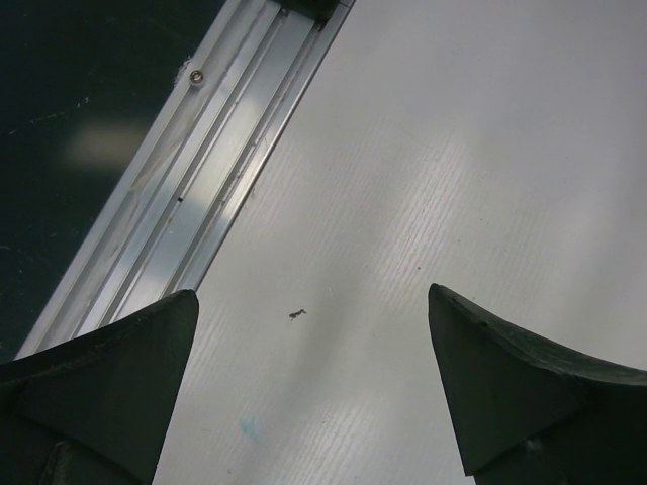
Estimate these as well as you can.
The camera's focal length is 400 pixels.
Camera-to-point (x=518, y=194) range?
Approximately 29.3 centimeters.
Work out how far the bare table near (x=314, y=384) is from the camera's viewpoint.
Approximately 27.6 centimeters.
I'd like to know the distance between the bare table near (x=314, y=384) and point (x=518, y=194).
Approximately 20.1 centimeters.
How far from the camera would you say point (x=394, y=127) is?
Approximately 29.9 centimeters.
What depth does the camera see point (x=239, y=367) at?
Approximately 27.7 centimeters.
Please compute the straight-line distance between point (x=239, y=367) and point (x=351, y=224).
Approximately 12.7 centimeters.
